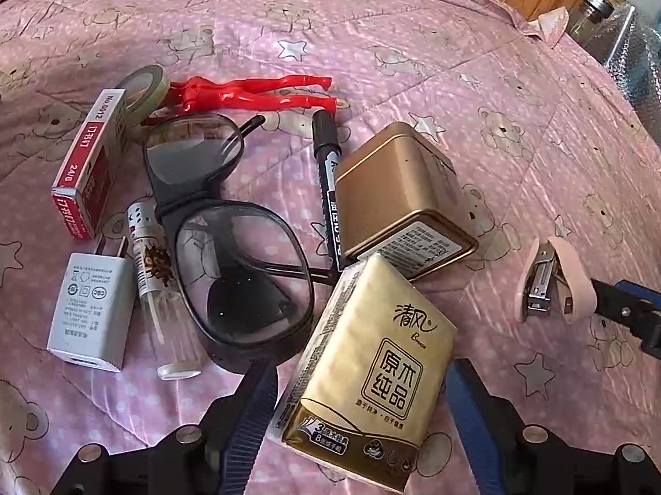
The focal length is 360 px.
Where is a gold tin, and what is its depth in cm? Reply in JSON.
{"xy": [397, 192], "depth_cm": 13.4}
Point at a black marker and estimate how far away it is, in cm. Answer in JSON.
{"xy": [327, 151], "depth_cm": 18.9}
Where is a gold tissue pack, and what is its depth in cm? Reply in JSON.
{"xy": [356, 406], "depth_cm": 10.9}
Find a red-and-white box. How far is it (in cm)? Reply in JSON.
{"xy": [89, 169], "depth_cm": 11.5}
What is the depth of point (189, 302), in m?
0.121
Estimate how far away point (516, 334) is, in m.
0.185
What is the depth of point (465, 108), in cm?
28.2
